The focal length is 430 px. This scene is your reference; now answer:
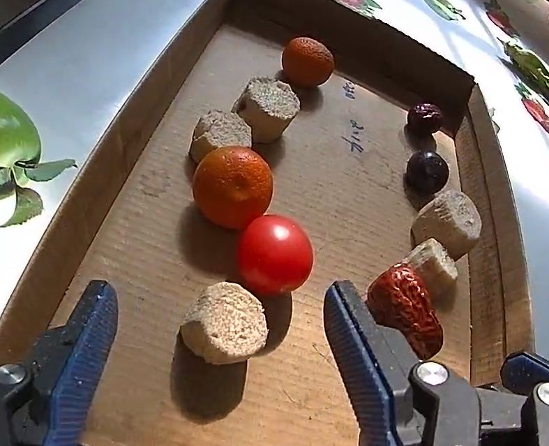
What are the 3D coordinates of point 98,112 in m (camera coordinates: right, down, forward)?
(-0.084, -0.052, 0.188)

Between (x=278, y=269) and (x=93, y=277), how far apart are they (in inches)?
2.73

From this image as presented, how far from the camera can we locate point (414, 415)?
78 mm

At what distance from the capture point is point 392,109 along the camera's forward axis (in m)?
0.284

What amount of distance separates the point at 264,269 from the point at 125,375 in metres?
0.063

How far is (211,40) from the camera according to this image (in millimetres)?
253

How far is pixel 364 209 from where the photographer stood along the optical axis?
0.723ft

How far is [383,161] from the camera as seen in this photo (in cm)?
24.8

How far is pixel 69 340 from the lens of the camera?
9.2 cm

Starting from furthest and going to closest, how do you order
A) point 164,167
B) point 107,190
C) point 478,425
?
point 164,167 > point 107,190 > point 478,425

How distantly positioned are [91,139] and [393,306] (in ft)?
0.499

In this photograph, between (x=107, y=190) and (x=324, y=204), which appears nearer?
(x=107, y=190)

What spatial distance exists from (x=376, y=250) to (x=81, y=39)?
0.599 feet

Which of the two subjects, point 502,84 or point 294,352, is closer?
point 294,352

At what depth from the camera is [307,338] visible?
172 mm

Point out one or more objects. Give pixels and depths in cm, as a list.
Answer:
- red tomato (274, 254): 15.7 cm
- shallow cardboard tray (112, 153): 15.3 cm
- red date (407, 317): 16.8 cm
- beige chunk (224, 324): 14.0 cm

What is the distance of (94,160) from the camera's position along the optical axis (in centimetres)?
13.7

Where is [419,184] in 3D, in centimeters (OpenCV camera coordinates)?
(8.5, -2.1, 24.0)
